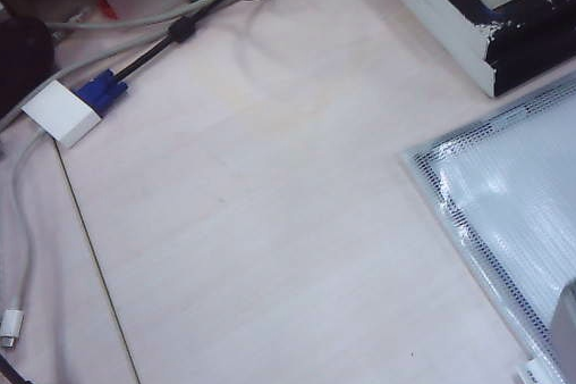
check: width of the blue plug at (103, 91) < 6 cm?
yes
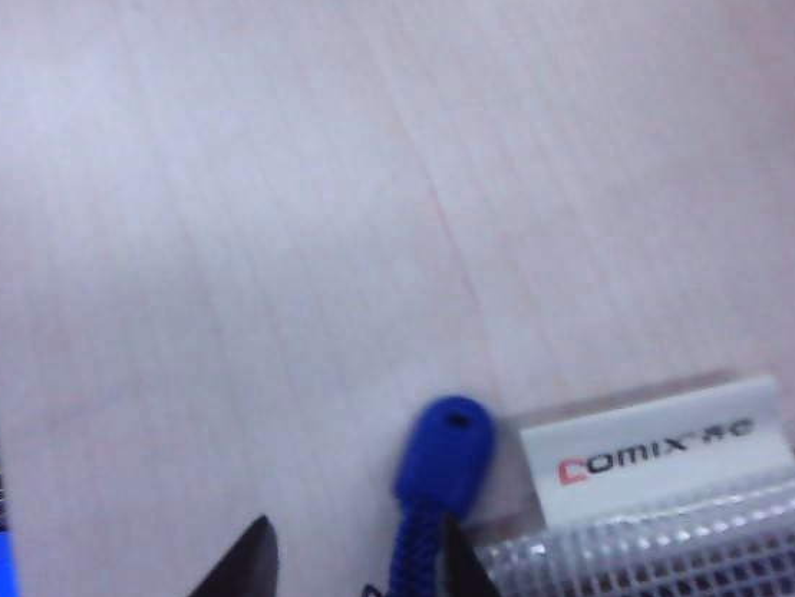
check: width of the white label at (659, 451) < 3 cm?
yes
